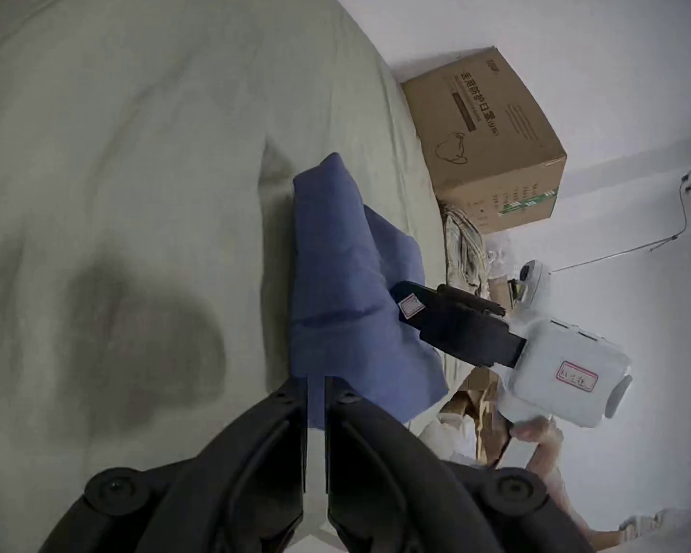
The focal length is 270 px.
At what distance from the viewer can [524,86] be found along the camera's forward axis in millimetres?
733

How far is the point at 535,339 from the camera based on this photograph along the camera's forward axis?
0.566 feet

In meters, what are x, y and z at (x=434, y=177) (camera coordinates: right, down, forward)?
(0.315, -0.338, 0.889)

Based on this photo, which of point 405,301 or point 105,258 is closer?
point 105,258

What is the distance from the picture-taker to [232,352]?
0.426 ft

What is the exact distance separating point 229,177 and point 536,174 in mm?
987

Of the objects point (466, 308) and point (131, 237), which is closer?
point (131, 237)

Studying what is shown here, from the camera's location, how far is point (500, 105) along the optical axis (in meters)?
0.782

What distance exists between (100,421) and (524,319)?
0.260 m

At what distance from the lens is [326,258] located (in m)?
0.164

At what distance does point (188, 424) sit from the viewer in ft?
0.329

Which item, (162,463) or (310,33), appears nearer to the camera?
(162,463)

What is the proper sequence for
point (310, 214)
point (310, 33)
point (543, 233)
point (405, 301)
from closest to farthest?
point (310, 214)
point (405, 301)
point (310, 33)
point (543, 233)

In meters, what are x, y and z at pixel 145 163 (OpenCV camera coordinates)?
(-0.095, -0.054, 0.100)

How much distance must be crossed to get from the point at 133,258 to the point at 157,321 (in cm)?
3.0

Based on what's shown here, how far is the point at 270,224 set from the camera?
0.171 metres

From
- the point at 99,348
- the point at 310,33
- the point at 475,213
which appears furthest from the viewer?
the point at 475,213

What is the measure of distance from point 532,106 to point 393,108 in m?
0.585

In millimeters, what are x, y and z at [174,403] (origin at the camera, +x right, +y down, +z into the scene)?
(-74, 57, 98)

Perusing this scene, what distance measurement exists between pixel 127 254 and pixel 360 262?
0.414 ft

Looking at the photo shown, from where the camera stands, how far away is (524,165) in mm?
727

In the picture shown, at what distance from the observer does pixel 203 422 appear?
10.7cm

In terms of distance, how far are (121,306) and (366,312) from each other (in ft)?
0.417
